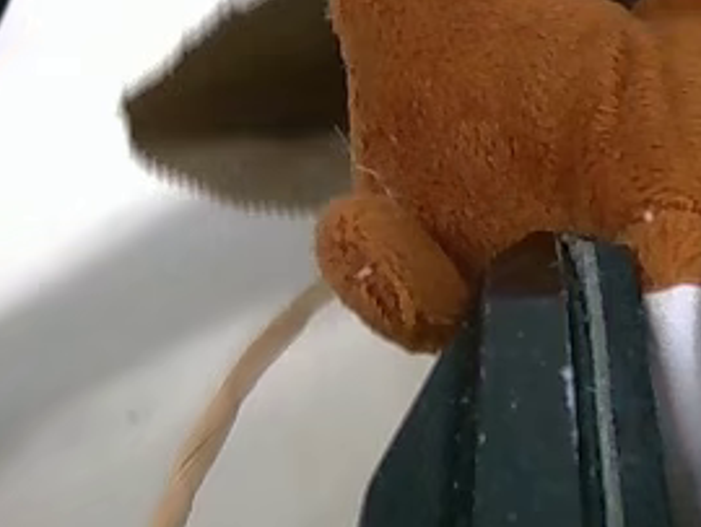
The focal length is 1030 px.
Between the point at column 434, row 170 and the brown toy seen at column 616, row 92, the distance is 0.9 inches.
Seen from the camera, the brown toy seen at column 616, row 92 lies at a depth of 3.9 inches.
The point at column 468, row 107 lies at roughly 4.2 inches from the camera.
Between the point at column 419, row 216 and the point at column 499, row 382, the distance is 1.8 inches.
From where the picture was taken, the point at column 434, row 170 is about 4.3 inches away.
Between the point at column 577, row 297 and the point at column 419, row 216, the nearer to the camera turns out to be the point at column 577, row 297.
